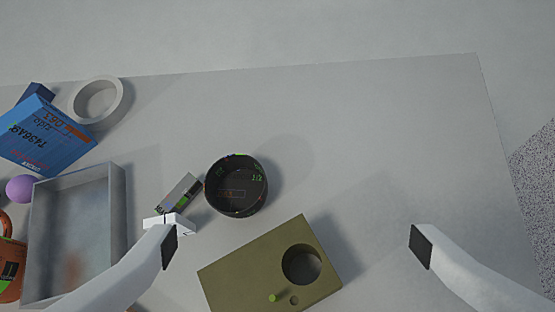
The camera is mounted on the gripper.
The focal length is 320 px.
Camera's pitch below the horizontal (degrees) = 63
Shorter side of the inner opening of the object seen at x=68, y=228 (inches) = 4
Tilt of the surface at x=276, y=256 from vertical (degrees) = 90
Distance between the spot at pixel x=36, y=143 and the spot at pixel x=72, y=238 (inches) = 6
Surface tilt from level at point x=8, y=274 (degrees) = 88
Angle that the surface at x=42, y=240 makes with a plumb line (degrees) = 0
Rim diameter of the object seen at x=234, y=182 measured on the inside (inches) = 3
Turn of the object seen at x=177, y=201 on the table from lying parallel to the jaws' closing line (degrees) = 50
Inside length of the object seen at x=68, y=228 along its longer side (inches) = 6
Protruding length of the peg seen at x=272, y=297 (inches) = 1
